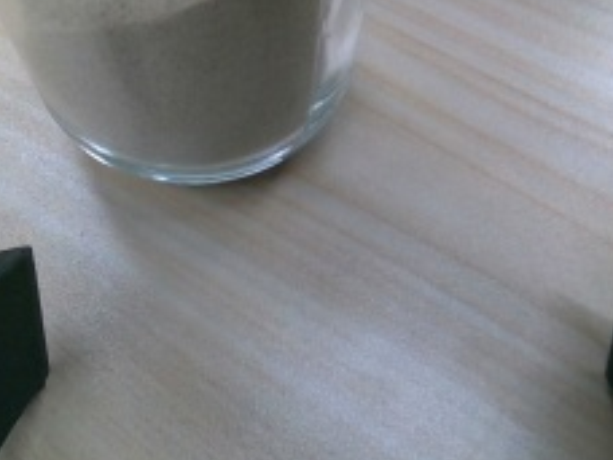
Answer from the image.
how far away is the spot at (302,248) from the camera in this shot
10.5 centimeters
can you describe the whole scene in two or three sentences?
the camera looks down at a pale surface with a wood-grain pattern. a round clear glass container holding something greyish-brown is partly in view at the top, towards the left. dark gripper fingers poke in from the left and right edges.
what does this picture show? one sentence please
a clear glass container with something greyish-brown inside sits on a light wood-grain surface, with dark gripper fingers at the left and right edges.
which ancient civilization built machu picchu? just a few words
the inca
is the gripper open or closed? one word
open
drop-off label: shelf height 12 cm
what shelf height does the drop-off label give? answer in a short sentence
the label gives a shelf height of 12 cm.
